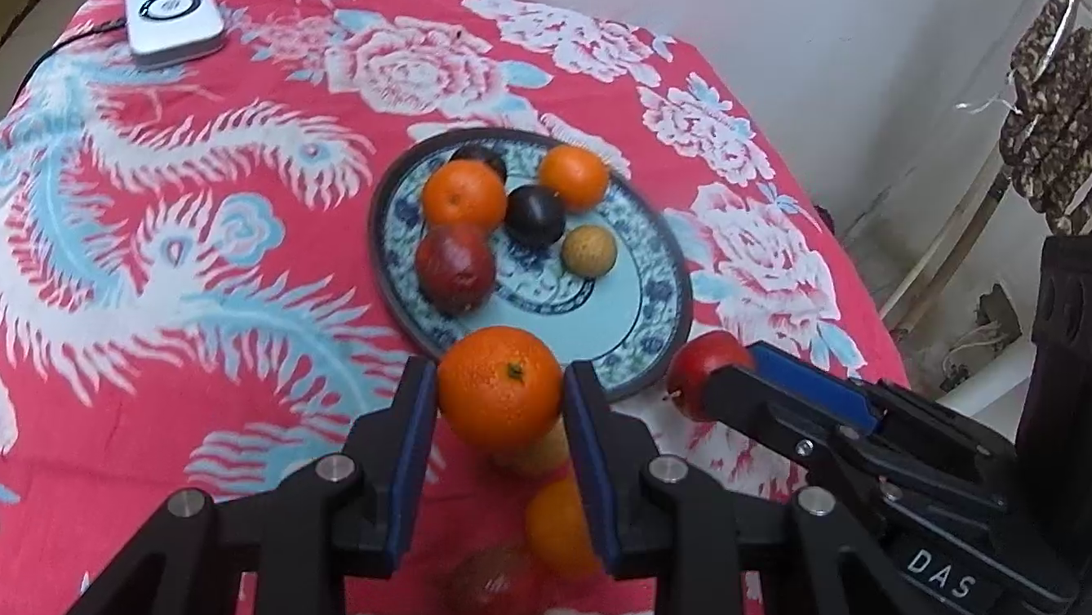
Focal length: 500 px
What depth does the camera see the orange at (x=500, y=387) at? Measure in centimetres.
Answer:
~11.6 cm
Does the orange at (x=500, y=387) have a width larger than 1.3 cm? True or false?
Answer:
True
